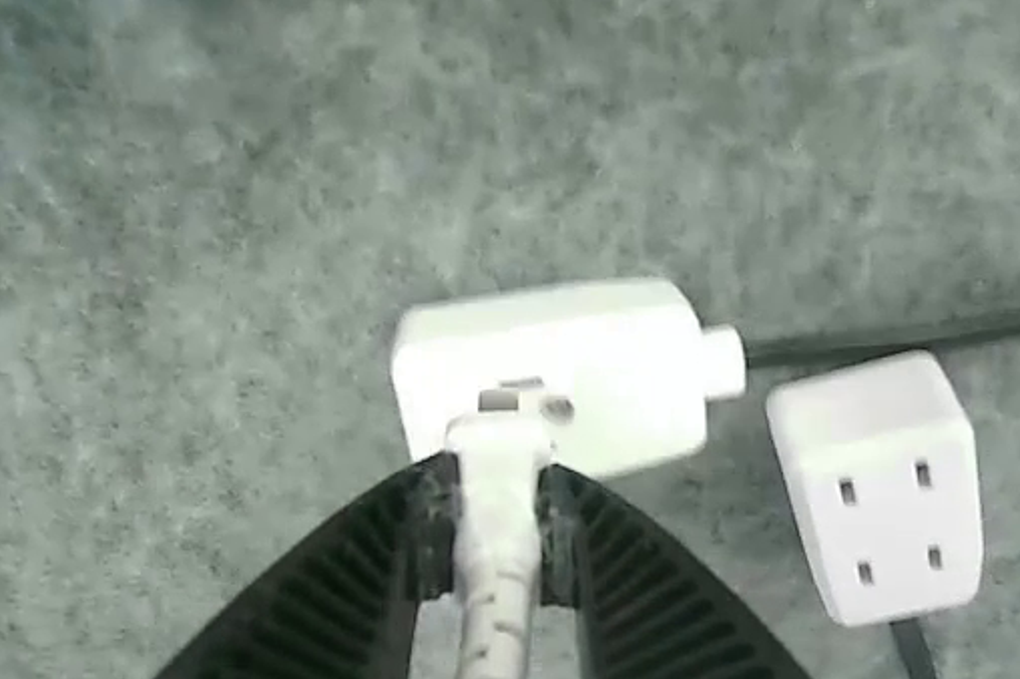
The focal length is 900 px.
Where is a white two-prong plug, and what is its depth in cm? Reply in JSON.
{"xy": [496, 577], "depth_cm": 11.6}
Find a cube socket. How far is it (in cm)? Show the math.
Pixel: (878, 487)
Edge pixels: (794, 515), (976, 467)
Span in pixels = sqrt((976 - 794)**2 + (515 - 467)**2) = 188 px
Actual span ~ 3.0 cm
Depth = focal length * actual span / span in pixels = 900 * 3.0 / 188 = 14.4 cm
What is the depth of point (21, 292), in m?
0.155
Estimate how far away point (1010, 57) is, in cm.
14.0
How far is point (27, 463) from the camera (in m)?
0.170
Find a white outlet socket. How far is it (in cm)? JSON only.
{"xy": [555, 364], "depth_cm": 14.4}
